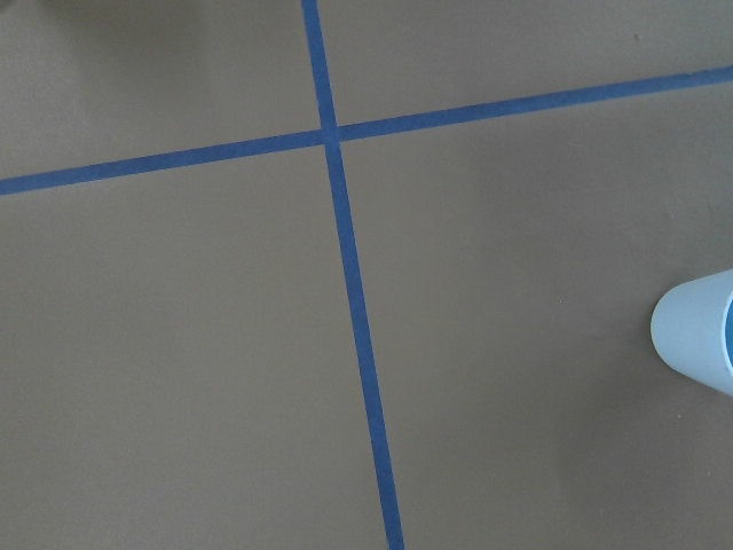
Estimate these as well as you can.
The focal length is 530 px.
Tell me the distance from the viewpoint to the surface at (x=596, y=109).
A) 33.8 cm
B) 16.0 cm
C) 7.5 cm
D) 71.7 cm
A)
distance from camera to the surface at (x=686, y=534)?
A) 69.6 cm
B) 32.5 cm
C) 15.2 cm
B)
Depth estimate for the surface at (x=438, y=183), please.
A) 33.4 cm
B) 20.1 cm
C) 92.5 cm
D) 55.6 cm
A)
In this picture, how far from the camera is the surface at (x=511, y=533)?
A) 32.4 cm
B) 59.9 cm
A)
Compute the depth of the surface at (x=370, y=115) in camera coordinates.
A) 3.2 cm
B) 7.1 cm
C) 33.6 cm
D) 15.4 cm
C)
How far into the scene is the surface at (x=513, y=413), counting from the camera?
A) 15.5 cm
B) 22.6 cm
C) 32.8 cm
C)
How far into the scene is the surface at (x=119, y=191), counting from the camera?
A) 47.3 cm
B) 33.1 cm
B)
